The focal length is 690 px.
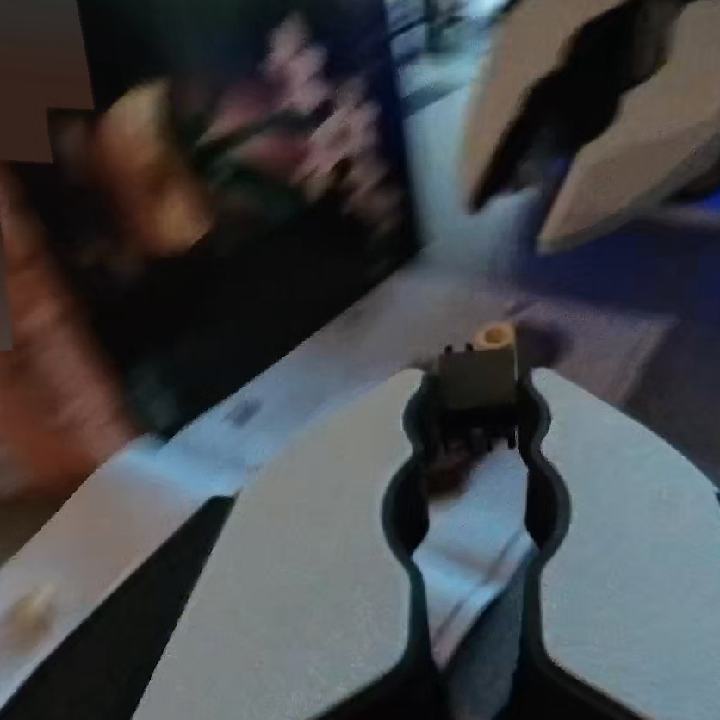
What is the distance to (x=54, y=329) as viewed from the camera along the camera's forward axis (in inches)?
11.19

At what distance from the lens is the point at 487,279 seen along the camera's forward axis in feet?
1.394

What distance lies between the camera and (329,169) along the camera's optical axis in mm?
379

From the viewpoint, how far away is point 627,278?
40.0cm

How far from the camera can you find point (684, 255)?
413 mm

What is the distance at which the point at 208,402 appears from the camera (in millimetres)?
350

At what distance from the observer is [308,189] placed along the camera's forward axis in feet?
1.213

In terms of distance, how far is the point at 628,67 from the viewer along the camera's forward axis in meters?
0.203

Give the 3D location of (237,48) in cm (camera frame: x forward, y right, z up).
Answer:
(32.0, -4.6, 12.9)

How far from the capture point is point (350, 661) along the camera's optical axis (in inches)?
2.78
